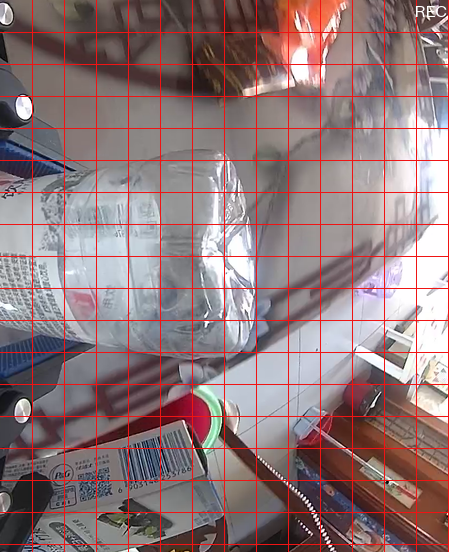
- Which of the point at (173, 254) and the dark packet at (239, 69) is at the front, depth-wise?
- the point at (173, 254)
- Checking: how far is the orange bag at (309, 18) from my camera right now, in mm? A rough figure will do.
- 177 millimetres
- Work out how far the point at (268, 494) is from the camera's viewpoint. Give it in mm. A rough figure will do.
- 2178 millimetres
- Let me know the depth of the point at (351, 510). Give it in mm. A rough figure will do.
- 1751 millimetres
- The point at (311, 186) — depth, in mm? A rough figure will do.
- 301 millimetres
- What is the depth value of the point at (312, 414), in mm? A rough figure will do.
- 1953 millimetres
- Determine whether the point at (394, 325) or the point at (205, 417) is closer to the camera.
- the point at (205, 417)
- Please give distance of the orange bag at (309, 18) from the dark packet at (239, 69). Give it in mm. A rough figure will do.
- 71 millimetres
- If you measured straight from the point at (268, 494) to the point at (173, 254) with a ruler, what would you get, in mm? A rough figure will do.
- 2740 millimetres
